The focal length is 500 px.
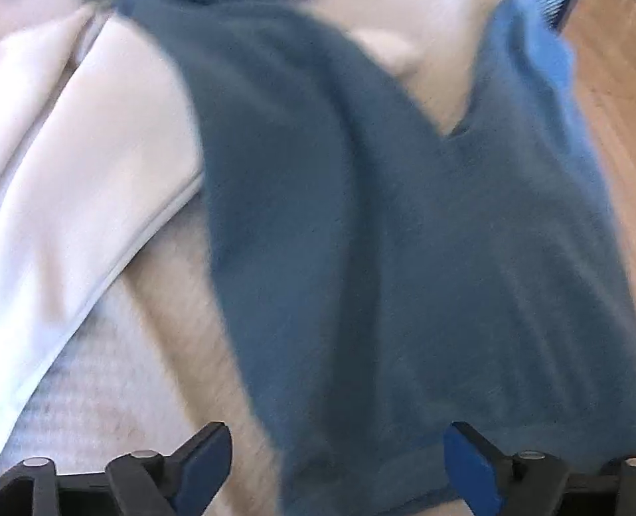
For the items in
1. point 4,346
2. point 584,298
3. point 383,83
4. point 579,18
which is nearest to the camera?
point 4,346

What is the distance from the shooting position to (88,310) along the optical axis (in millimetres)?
253

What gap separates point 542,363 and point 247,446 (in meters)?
0.18

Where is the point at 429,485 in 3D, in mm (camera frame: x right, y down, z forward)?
(60, 122, 243)

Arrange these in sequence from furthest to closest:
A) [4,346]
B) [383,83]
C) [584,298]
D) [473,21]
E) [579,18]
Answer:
1. [579,18]
2. [473,21]
3. [383,83]
4. [584,298]
5. [4,346]

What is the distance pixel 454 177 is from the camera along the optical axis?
0.31 meters

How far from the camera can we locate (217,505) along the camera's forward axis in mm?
237

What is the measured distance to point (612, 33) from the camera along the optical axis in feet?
4.88

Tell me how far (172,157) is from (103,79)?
88 mm

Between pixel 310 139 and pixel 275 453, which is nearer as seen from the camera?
pixel 275 453

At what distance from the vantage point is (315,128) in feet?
1.03

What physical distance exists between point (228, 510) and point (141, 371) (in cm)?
9.1

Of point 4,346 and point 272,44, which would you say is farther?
point 272,44

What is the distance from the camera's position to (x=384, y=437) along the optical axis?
256mm

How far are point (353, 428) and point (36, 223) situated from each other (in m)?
0.21

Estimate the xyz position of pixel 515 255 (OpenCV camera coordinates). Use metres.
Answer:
(0.121, -0.003, 0.290)

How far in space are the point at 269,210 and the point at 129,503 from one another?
8.85 inches

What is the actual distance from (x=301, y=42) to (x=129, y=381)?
269 mm

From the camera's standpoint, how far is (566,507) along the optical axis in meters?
0.08

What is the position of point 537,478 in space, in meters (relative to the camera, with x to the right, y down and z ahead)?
(0.043, 0.042, 0.083)

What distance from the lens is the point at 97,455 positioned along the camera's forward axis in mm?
244

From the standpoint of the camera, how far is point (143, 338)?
0.882 ft

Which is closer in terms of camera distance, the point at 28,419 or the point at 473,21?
the point at 28,419
